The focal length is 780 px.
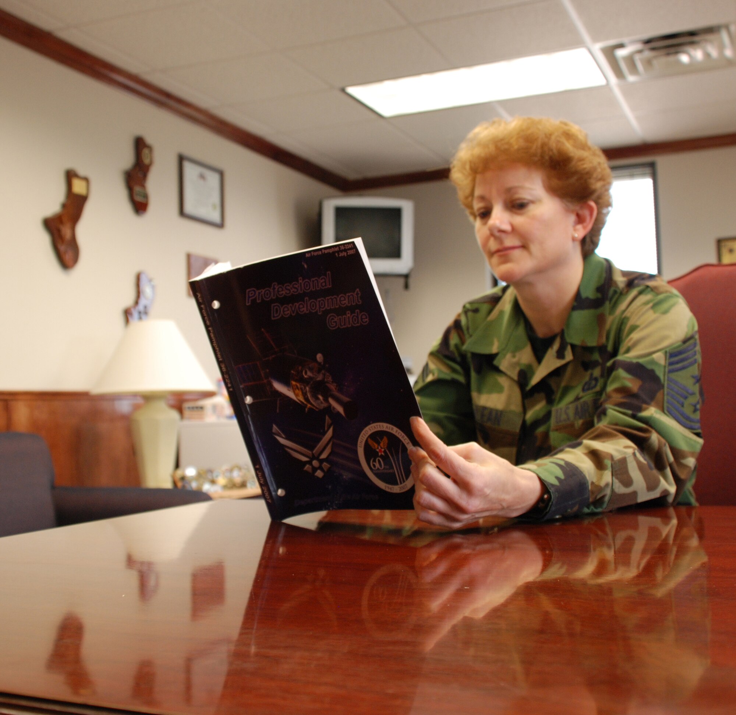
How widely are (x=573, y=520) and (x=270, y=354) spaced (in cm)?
42

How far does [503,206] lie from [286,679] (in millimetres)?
1318

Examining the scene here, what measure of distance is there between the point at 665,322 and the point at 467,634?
90 centimetres

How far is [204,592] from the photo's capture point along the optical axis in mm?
589

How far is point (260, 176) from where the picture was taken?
517 centimetres

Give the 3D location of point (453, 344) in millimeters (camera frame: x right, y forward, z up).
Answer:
(172, 1577, 26)

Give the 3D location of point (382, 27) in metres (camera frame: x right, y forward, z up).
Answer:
(0.06, 3.55, 1.50)

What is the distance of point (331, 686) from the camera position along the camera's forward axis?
1.21 feet

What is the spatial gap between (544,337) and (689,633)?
113 cm

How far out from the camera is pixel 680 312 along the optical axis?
1248 mm

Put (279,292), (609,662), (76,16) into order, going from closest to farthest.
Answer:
(609,662) → (279,292) → (76,16)

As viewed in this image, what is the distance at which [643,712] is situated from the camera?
1.08 feet

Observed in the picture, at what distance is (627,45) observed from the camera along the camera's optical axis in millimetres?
3881

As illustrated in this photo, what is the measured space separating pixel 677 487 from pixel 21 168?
3204 mm

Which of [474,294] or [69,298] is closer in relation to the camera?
[69,298]

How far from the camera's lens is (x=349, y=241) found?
0.79m

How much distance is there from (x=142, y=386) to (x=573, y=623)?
300cm

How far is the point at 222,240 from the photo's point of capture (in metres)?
4.78

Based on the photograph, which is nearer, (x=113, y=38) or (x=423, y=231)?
(x=113, y=38)

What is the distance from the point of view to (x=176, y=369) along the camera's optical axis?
3.34 meters

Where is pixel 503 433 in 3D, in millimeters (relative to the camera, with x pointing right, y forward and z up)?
(253, 1465, -143)

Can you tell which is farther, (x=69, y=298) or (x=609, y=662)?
(x=69, y=298)

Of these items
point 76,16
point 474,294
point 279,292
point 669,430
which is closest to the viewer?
point 279,292
